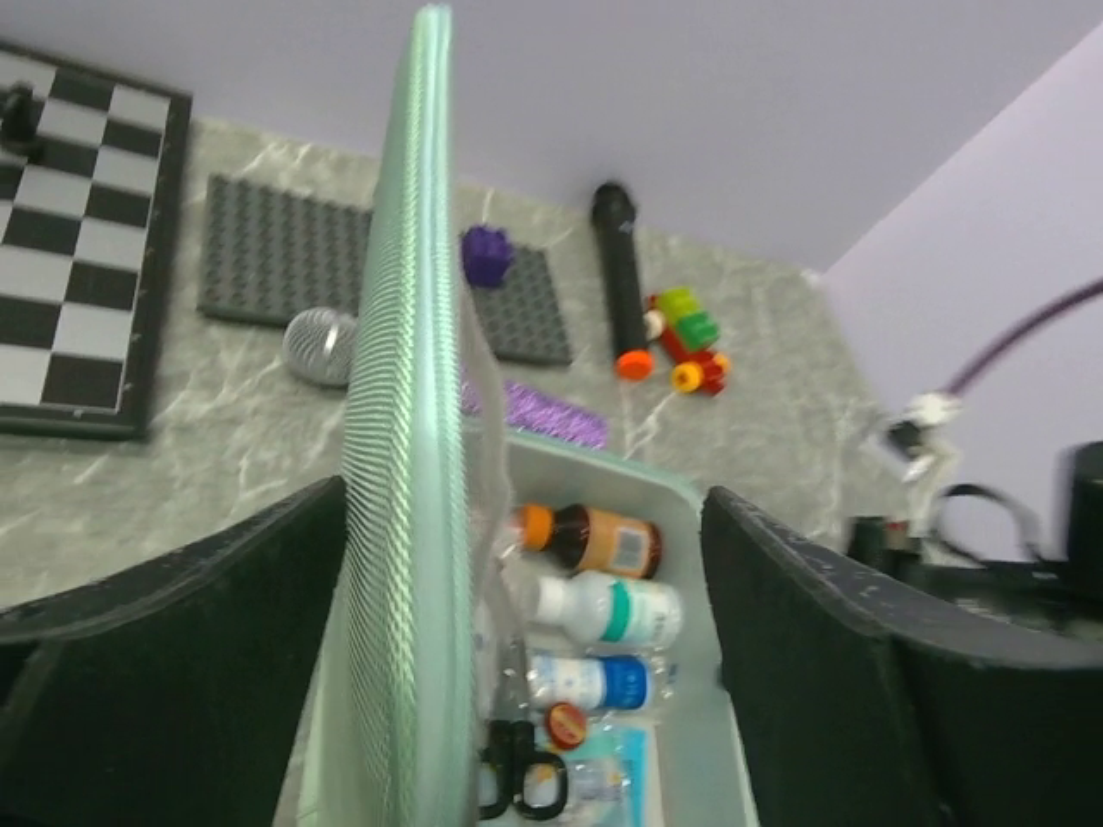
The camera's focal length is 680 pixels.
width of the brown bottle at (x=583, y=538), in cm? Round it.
4cm

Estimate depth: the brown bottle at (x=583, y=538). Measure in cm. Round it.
45cm from the camera.

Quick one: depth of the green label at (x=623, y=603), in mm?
It's 423mm away.

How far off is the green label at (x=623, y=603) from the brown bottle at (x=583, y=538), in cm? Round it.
They're about 5cm apart.

